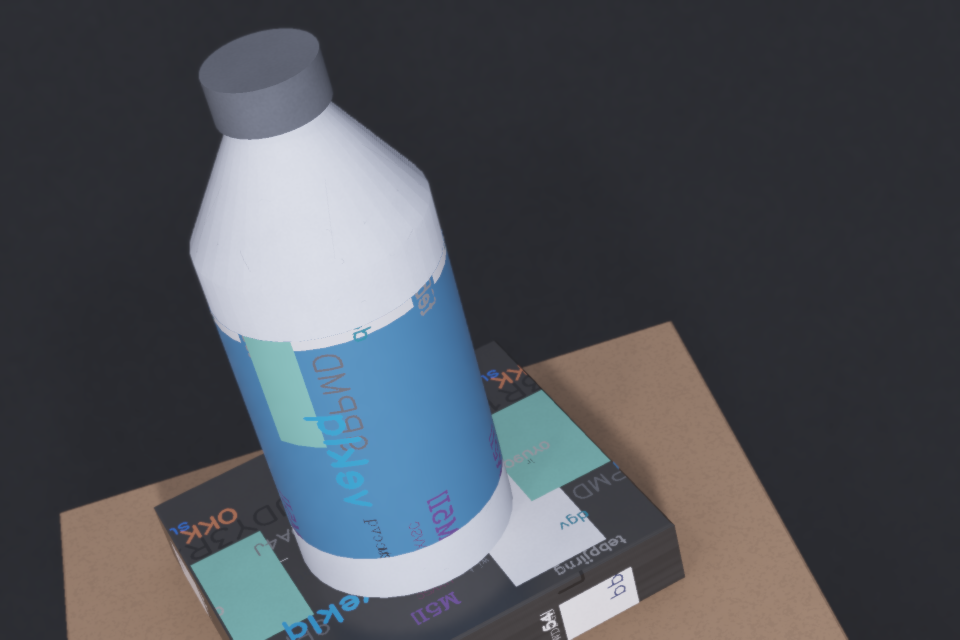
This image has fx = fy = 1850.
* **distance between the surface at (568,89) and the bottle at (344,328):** 65.3 cm
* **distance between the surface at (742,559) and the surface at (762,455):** 28.4 cm
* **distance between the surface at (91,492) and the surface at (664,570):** 43.5 cm
